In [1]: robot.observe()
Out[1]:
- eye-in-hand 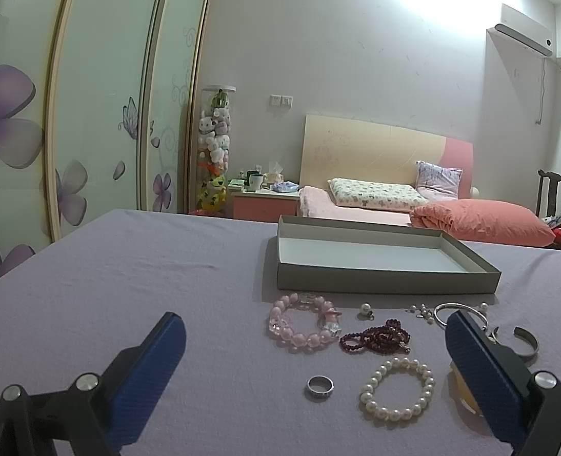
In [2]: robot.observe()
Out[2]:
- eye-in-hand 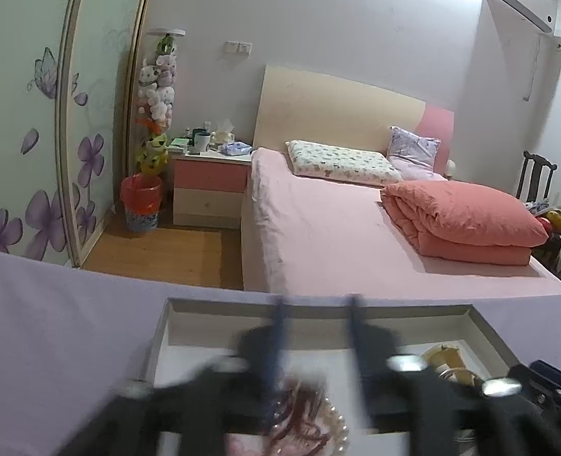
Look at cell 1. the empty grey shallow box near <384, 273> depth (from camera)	36 centimetres
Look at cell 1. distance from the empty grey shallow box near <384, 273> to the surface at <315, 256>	13 centimetres
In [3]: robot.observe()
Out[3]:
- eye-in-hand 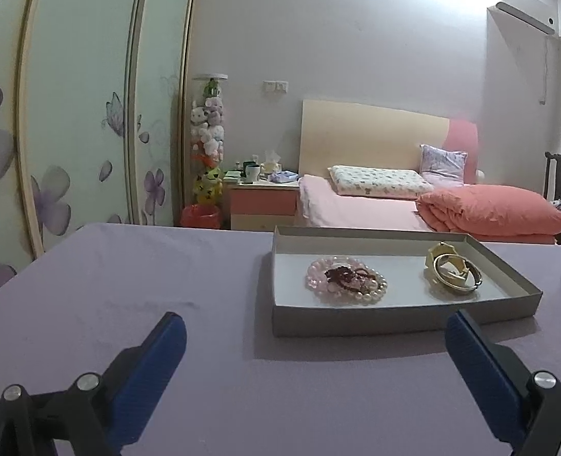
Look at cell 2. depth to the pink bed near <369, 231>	123 centimetres
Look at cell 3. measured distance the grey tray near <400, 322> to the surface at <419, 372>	5 centimetres
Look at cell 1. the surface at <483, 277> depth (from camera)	37 centimetres
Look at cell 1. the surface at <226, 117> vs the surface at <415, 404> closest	the surface at <415, 404>
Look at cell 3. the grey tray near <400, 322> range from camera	27 centimetres
